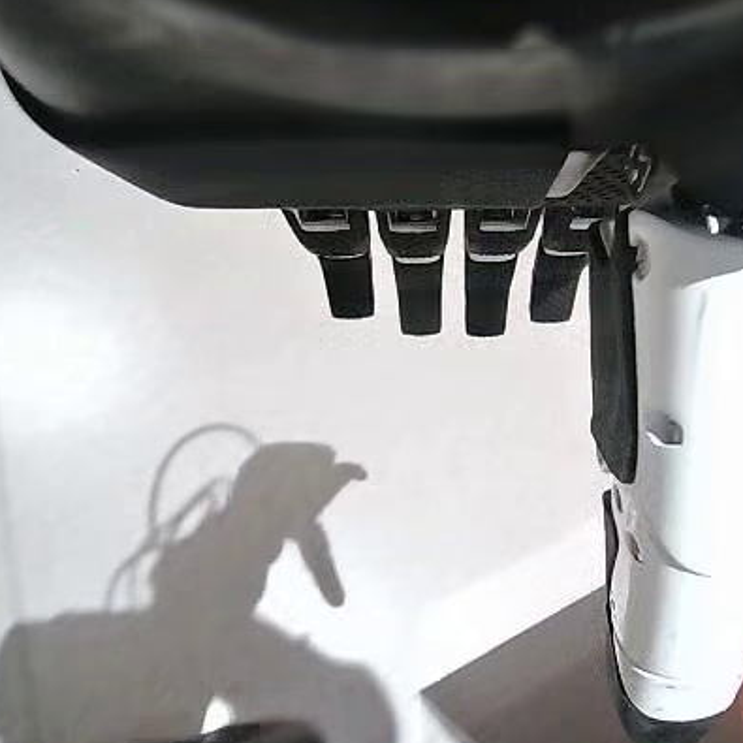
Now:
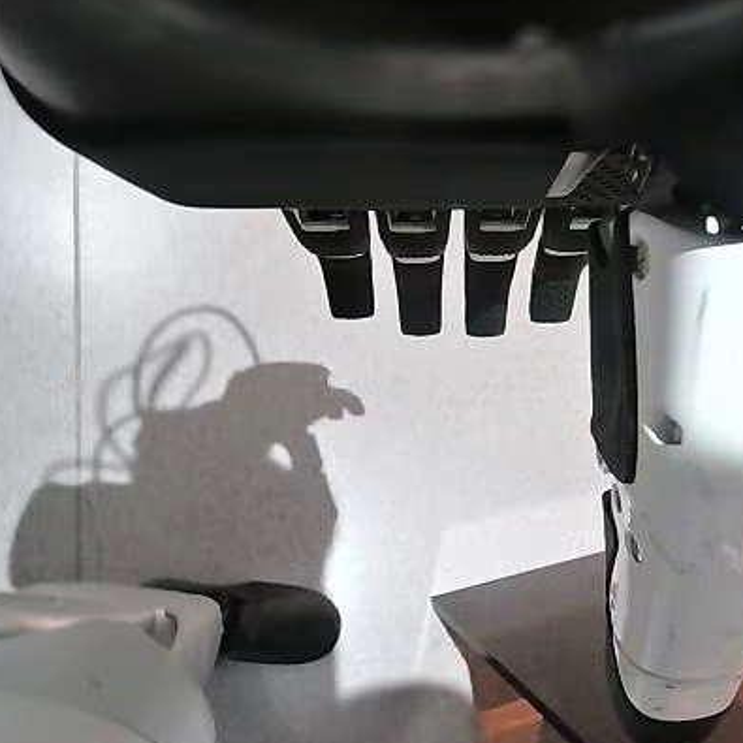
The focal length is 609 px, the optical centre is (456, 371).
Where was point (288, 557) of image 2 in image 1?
[257, 689]
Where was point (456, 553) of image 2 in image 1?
[436, 642]
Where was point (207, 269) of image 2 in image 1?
[131, 411]
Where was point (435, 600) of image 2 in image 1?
[425, 694]
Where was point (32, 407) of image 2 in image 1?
out of view
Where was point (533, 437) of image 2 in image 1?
[491, 504]
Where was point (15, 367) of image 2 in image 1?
out of view
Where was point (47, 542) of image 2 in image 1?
[1, 731]
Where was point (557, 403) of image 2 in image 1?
[508, 464]
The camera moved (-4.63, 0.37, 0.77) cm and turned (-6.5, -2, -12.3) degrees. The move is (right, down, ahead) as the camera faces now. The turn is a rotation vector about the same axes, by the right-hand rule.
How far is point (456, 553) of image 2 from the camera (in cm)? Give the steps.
Same point in image 1: (436, 642)
Lens distortion: small
With the camera's turn undone = (436, 642) rotated by (6.5, 2, 12.3) degrees = (410, 555)
Parallax in x = 410 − 456 = -46 px
Pixels from centre = 410 − 456 = -46 px
Depth = (focal length × move right − pixels from centre × move ahead) ÷ parallax = (609 × (-4.63) − (-46) × 0.77) ÷ (-46) = (-2819.67 − (-35.42)) ÷ (-46) = -2784.25 ÷ (-46) = 60.5 cm
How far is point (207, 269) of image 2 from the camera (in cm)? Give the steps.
Same point in image 1: (131, 411)
Lens distortion: small
With the camera's turn undone = (131, 411) rotated by (6.5, 2, 12.3) degrees = (162, 275)
Parallax in x = 162 − 207 = -45 px
Pixels from centre = 162 − 456 = -294 px
Depth = (focal length × move right − pixels from centre × move ahead) ÷ parallax = (609 × (-4.63) − (-294) × 0.77) ÷ (-45) = (-2819.67 − (-226.38)) ÷ (-45) = -2593.29 ÷ (-45) = 57.6 cm
